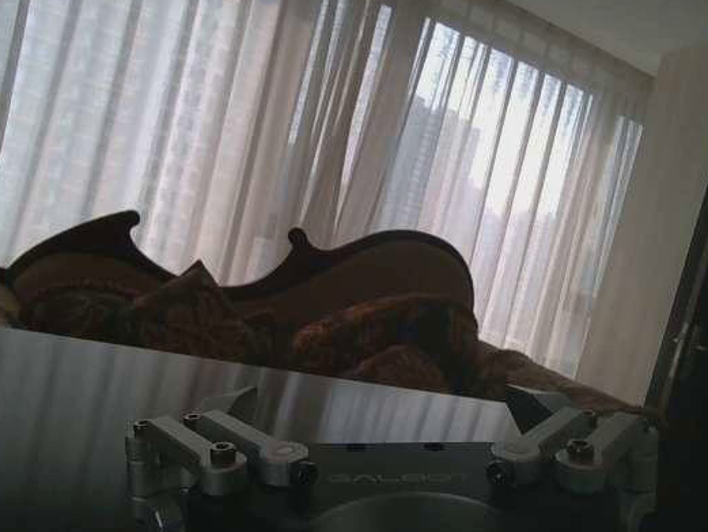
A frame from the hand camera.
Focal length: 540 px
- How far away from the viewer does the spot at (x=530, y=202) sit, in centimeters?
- Around 299.0cm.
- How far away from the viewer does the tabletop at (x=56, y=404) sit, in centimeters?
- Around 38.4cm.
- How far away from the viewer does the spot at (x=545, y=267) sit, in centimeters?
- Around 309.6cm.
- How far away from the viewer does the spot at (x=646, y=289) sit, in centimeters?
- Around 236.2cm.
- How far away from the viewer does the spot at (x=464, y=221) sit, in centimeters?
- Around 284.9cm.
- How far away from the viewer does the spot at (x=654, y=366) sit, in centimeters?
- Around 224.8cm.
